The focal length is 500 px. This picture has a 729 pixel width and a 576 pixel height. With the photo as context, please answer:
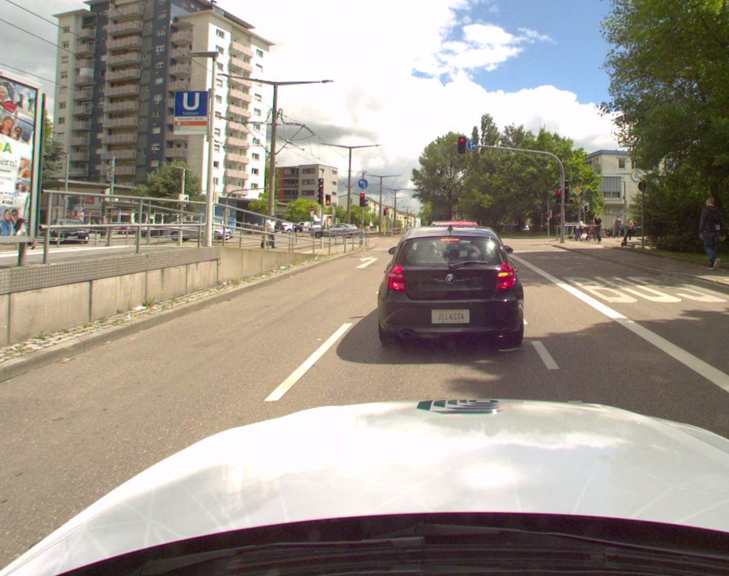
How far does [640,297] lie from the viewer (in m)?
8.58

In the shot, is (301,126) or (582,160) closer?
(301,126)

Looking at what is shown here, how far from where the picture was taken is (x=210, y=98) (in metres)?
10.5

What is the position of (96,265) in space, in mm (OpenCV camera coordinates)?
(-3526, -371, 7522)

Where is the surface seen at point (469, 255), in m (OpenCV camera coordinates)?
(1.39, -0.42, 6.29)

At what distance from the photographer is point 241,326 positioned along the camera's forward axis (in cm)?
759

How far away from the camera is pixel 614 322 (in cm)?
664

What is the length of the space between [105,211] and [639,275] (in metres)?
12.4

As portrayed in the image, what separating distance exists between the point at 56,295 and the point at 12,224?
1.04 meters

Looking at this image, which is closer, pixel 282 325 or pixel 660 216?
pixel 282 325

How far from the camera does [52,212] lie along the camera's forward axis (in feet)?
22.6

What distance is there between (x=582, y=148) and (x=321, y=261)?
46.5 meters

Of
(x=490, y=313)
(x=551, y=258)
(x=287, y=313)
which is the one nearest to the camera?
(x=490, y=313)

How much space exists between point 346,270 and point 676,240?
13470mm

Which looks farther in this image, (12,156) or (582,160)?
(582,160)

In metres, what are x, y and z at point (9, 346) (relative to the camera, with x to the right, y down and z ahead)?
(-3.77, 0.56, 6.38)

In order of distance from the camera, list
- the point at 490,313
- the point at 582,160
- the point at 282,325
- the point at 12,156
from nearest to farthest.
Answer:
1. the point at 490,313
2. the point at 12,156
3. the point at 282,325
4. the point at 582,160

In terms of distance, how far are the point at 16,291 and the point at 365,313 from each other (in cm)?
425

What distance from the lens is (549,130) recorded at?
2157 inches

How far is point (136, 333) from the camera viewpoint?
745 centimetres

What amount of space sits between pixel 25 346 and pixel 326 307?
13.2 ft

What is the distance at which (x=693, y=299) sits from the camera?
8.16 metres

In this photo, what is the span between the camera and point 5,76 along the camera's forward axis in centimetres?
598
